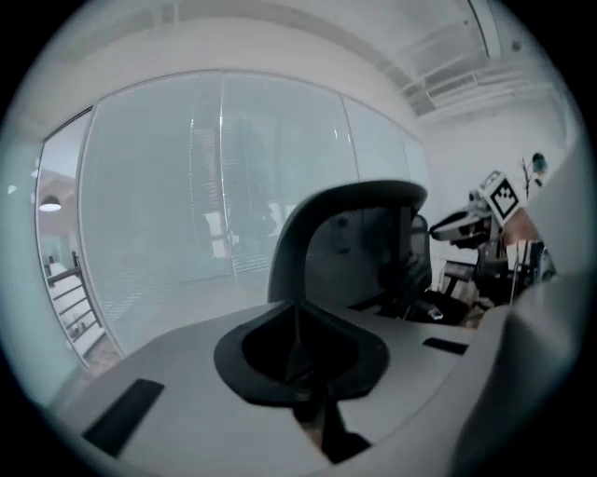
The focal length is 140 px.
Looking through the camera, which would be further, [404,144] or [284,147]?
[404,144]

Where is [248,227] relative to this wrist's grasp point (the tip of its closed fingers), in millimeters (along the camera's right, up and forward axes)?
(-308, 106, 704)

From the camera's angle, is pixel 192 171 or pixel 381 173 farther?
pixel 381 173

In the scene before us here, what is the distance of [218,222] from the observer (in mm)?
738

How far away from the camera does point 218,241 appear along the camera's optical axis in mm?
746

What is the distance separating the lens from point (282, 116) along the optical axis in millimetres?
837

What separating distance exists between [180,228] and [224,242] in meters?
0.27

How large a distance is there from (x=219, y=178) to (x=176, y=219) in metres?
0.34

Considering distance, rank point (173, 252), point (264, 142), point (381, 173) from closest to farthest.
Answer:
point (173, 252) < point (264, 142) < point (381, 173)

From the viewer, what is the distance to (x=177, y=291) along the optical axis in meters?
0.65

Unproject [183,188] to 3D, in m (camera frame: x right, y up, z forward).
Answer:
(-0.646, 0.269, 0.635)

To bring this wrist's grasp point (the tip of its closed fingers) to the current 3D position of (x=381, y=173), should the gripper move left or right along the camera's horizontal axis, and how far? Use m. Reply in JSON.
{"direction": "right", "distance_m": 0.897}

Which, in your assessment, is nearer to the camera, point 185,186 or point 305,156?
point 185,186

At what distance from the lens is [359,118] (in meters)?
1.16

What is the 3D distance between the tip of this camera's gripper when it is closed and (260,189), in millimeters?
831

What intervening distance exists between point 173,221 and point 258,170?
58.3 cm

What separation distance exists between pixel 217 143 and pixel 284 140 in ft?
1.43

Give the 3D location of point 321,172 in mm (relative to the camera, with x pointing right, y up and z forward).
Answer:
(172, 484, 1002)

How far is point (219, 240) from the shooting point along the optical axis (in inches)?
29.45

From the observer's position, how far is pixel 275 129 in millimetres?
827

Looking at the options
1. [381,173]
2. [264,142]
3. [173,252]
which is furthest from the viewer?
[381,173]

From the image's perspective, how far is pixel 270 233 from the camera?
87.2cm

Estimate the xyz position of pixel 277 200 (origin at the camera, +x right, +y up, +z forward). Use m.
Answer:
(-0.135, 0.230, 0.877)

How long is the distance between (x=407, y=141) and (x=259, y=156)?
2.32 metres

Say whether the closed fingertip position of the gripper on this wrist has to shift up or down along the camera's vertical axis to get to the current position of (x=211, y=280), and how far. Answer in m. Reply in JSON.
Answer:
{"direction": "down", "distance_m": 0.210}

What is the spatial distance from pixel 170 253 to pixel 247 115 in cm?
99.1

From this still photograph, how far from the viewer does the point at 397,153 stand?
1479 mm
